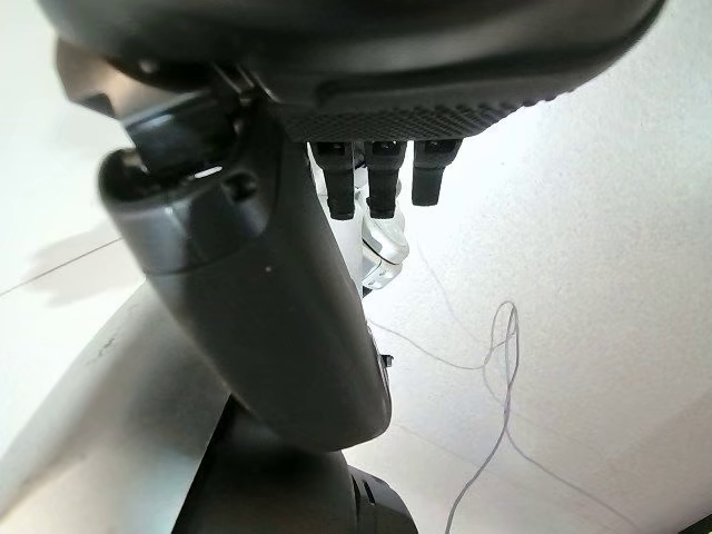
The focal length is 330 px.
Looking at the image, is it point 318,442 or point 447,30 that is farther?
point 318,442

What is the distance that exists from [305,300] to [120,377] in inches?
2.72

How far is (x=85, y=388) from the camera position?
94 mm

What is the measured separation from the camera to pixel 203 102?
0.150ft

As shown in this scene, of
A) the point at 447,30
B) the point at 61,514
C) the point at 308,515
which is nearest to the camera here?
the point at 447,30

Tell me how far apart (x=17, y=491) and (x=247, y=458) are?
0.173ft

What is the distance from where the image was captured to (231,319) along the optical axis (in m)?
0.060

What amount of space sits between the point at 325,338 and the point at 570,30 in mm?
62

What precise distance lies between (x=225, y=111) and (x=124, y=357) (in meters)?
0.086

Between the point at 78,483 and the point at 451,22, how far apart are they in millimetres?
116

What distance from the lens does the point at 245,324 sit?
0.200ft

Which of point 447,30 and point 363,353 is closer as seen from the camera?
point 447,30

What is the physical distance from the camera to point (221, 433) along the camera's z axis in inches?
4.11

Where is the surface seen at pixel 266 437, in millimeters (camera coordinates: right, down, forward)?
(-28, 52, 109)

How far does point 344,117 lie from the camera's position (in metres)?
0.057

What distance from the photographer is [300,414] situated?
8.2 centimetres

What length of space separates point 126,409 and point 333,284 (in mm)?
69

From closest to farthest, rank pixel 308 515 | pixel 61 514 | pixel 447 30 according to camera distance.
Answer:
pixel 447 30 → pixel 61 514 → pixel 308 515

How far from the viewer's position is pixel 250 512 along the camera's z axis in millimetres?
97

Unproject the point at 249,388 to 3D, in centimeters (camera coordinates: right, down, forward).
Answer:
(-2.2, 2.4, 7.3)

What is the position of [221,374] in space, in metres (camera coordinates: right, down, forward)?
(-0.027, 0.020, 0.070)

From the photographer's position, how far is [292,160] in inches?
2.26

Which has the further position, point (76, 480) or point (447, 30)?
point (76, 480)
